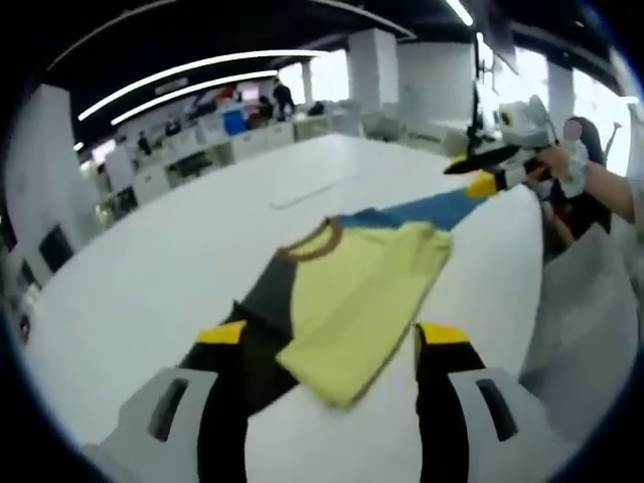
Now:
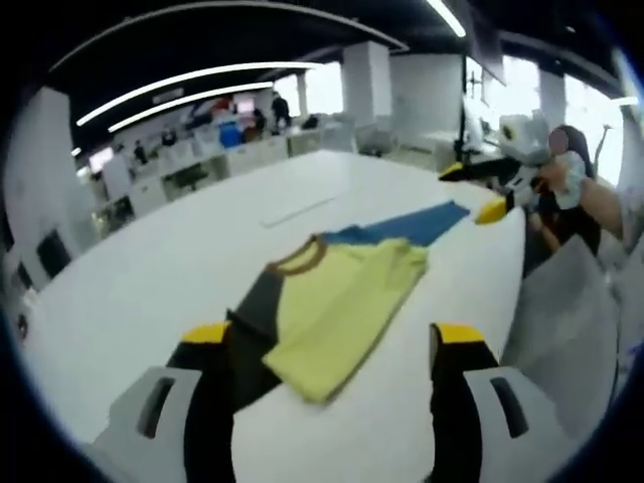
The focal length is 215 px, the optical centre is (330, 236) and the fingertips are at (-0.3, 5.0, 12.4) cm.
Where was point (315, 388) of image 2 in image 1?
[337, 390]
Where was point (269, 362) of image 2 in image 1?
[283, 360]
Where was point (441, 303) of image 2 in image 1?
[468, 289]
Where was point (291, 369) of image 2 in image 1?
[308, 368]
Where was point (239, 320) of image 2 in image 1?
[248, 312]
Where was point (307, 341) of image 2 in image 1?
[325, 336]
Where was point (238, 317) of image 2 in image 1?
[247, 308]
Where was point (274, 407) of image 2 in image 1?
[291, 410]
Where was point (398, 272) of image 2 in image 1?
[424, 257]
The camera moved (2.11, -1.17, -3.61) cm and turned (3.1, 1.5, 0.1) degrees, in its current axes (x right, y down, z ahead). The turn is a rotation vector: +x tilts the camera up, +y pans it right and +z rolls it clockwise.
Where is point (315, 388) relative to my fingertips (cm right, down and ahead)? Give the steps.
In image 1: (337, 390)
Lens distortion: too large to triangulate
Estimated depth ~ 21.0 cm
Right of the camera ~ -1.8 cm
Down from the camera ~ 18.4 cm
From the fingertips = (right, down, depth) - fingertips = (-1.8, 18.4, 21.0) - (-0.3, 5.0, 12.4) = (-1.5, 13.4, 8.6) cm
Between the fingers? no
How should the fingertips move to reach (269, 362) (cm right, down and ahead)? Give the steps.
In image 1: (283, 360)
Lens distortion: too large to triangulate
Estimated depth ~ 23.2 cm
Right of the camera ~ -7.9 cm
Down from the camera ~ 16.2 cm
From the fingertips = (right, down, depth) - fingertips = (-7.9, 16.2, 23.2) - (-0.3, 5.0, 12.4) = (-7.6, 11.2, 10.8) cm
Between the fingers? no
